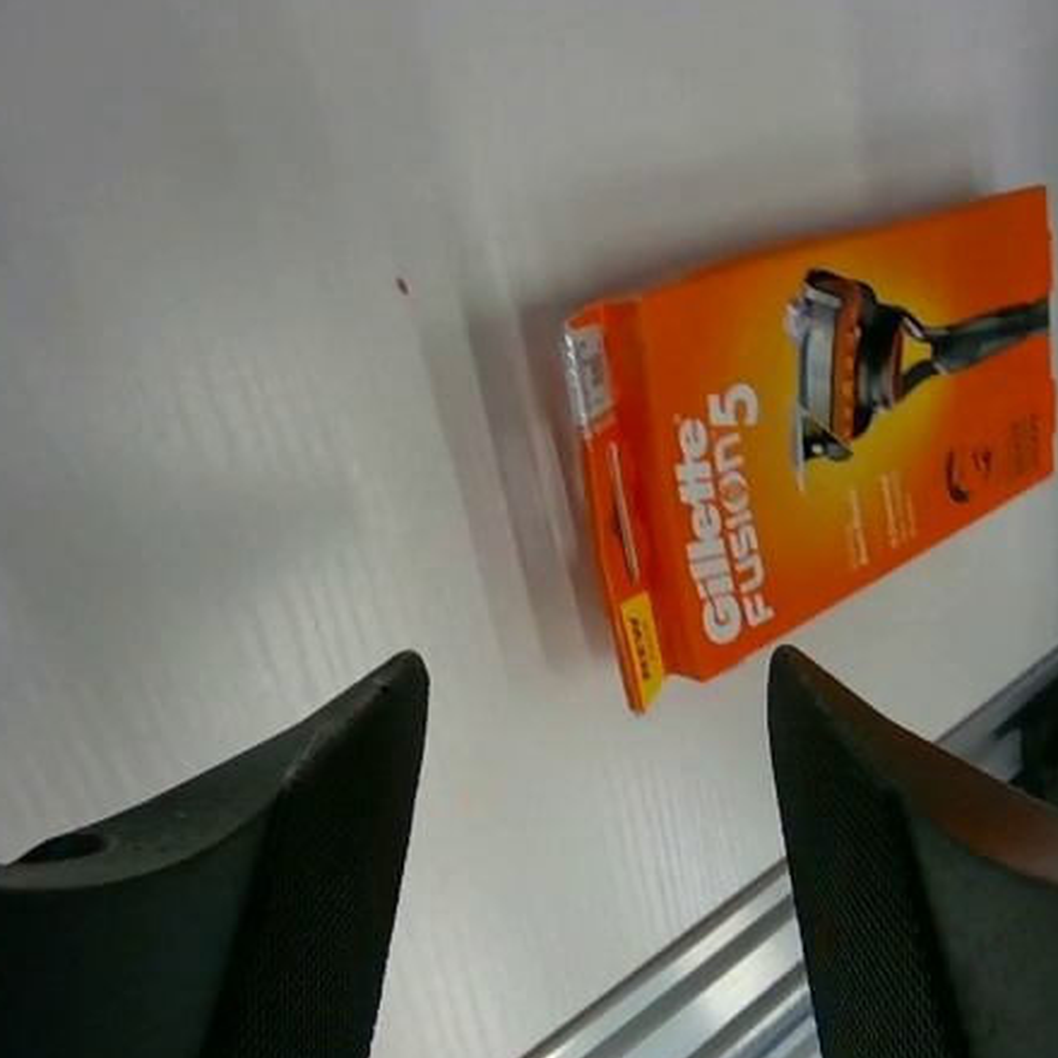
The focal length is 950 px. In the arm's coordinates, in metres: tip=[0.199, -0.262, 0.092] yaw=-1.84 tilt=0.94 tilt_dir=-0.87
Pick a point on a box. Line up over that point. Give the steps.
Box: pixel (801, 414)
Spot straight below the gripper: (376, 594)
Gap right in the picture ≈ 0.113 m
Gap up in the picture ≈ 0.038 m
Picture right, in the arm's axes = (cos(yaw), sin(yaw)) = (cos(-1.84), sin(-1.84)) = (-0.266, -0.964)
Picture up, in the arm's axes = (-sin(yaw), cos(yaw)) = (0.964, -0.266)
Move = gap right · picture right + gap up · picture up = 0.113 · (-0.266, -0.964) + 0.038 · (0.964, -0.266) = (0.007, -0.119) m
Target = tip + move = (0.199, -0.262) + (0.007, -0.119) = (0.206, -0.381) m
Length of the move = √(0.007² + (-0.119)²) = 0.119 m
Lined up before moving (within 0.02 m)? 0.119 ≥ 0.02, so no
